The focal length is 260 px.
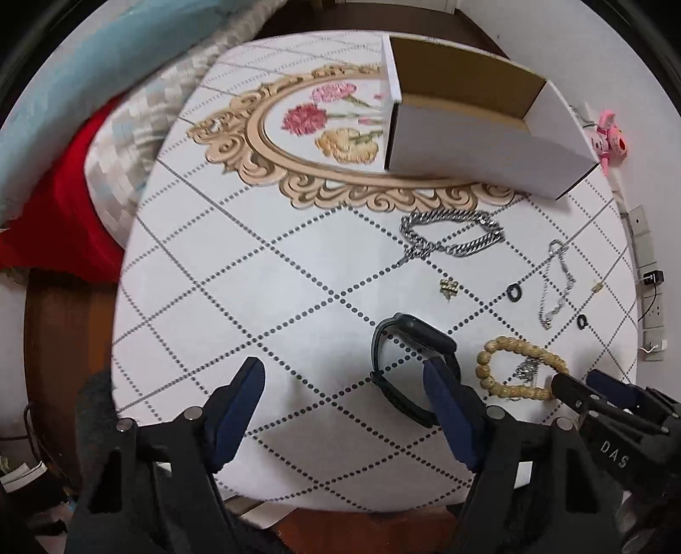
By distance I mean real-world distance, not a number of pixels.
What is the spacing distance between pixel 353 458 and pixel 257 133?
27.9 cm

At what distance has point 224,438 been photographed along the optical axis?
0.066 metres

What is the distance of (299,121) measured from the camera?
20.4cm

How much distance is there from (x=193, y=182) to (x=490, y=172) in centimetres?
25.7

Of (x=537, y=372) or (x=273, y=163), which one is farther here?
(x=273, y=163)

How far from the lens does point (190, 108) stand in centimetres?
22.2

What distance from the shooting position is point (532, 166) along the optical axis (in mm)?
148

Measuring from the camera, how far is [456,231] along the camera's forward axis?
0.177 meters

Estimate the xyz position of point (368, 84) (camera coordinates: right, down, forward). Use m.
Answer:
(0.027, -0.217, 0.214)

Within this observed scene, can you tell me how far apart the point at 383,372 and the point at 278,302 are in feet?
0.271

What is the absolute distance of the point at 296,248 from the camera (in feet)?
0.585

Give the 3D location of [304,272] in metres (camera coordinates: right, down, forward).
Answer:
(-0.026, -0.011, 0.175)

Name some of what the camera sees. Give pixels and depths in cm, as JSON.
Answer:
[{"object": "black wristband", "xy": [410, 367], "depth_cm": 16.0}]

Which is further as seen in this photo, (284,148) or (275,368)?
(284,148)

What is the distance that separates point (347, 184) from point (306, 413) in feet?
0.545

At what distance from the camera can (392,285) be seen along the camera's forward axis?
0.171 meters

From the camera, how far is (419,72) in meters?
0.180
